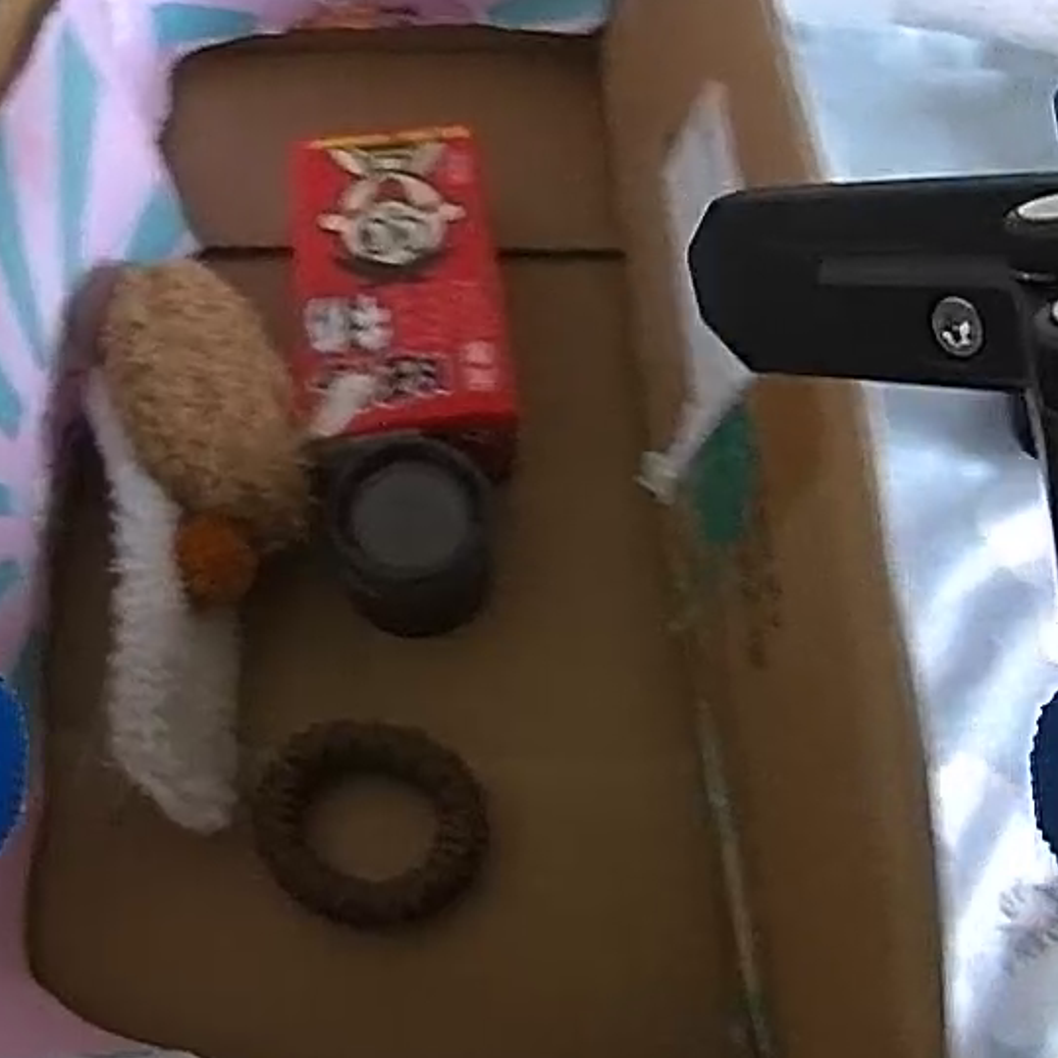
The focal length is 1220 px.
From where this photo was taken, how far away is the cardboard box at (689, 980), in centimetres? ~21.7 centimetres.
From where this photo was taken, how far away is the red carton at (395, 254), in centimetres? ~29.1 centimetres.
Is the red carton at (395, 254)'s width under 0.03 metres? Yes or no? No.
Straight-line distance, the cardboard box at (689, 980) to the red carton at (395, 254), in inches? ~7.0 inches.
